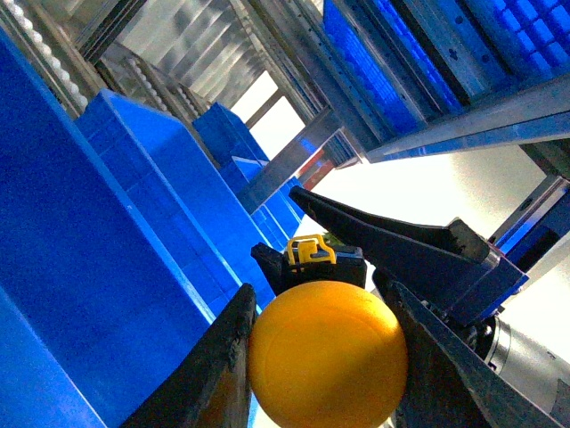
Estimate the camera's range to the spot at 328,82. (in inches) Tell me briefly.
The estimated depth of the spot at 328,82 from the camera is 32.5 inches.
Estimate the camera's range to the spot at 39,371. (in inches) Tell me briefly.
The estimated depth of the spot at 39,371 from the camera is 13.8 inches.
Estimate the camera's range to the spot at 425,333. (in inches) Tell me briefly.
The estimated depth of the spot at 425,333 from the camera is 3.0 inches.
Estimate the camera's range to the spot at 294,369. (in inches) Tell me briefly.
The estimated depth of the spot at 294,369 from the camera is 3.1 inches.
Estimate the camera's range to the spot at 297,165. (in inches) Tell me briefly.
The estimated depth of the spot at 297,165 from the camera is 37.2 inches.
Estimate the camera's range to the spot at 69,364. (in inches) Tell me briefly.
The estimated depth of the spot at 69,364 from the camera is 14.6 inches.
